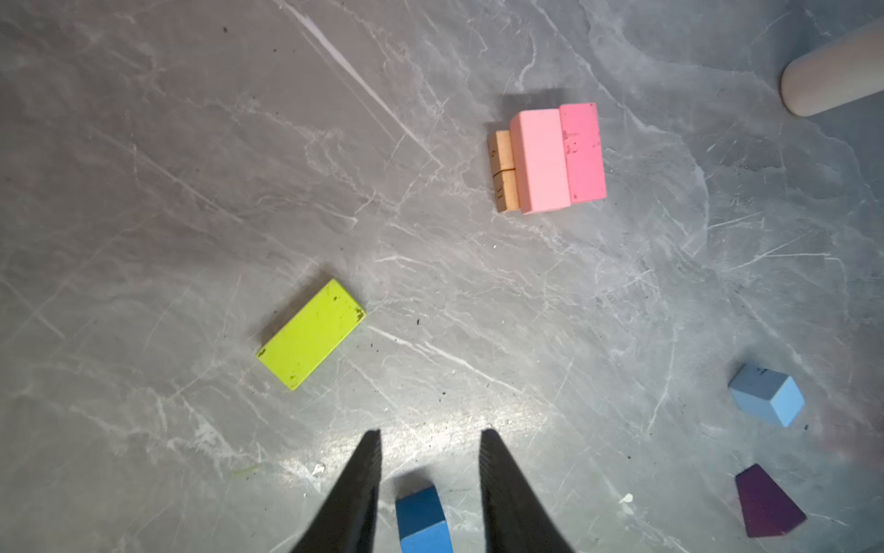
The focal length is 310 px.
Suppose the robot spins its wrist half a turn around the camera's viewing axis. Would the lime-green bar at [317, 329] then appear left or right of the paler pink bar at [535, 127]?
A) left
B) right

B)

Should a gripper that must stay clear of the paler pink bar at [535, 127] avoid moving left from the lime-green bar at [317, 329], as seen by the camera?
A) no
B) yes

A)

